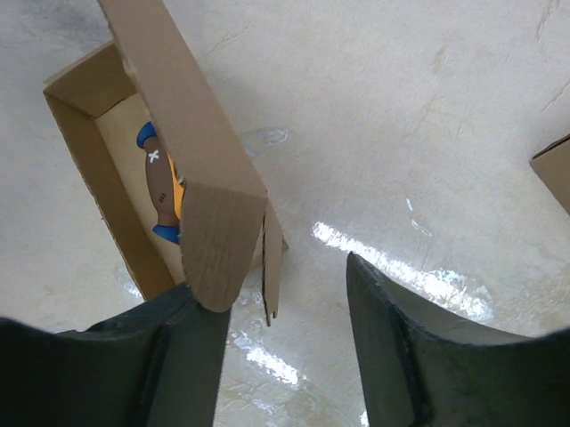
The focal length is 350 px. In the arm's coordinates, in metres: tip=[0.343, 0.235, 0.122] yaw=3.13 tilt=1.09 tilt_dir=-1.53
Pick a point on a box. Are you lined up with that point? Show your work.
Box: at (550, 164)
Going straight down, the gripper lands at: (305, 274)
Error right in the image ≈ 0.167 m
Error up in the image ≈ 0.072 m
Image right, in the arm's axes = (cos(yaw), sin(yaw)) = (cos(3.13), sin(3.13)) = (-1.000, 0.012)
Image up, in the arm's axes = (-sin(yaw), cos(yaw)) = (-0.012, -1.000)
Move = error right · image right + error up · image up = 0.167 · (-1.000, 0.012) + 0.072 · (-0.012, -1.000) = (-0.168, -0.070) m
New position = tip + move = (0.343, 0.235) + (-0.168, -0.070) = (0.175, 0.165) m
Distance to move = √((-0.168)² + (-0.070)²) = 0.182 m
Lined up (within 0.02 m)? 0.182 ≥ 0.02, so no
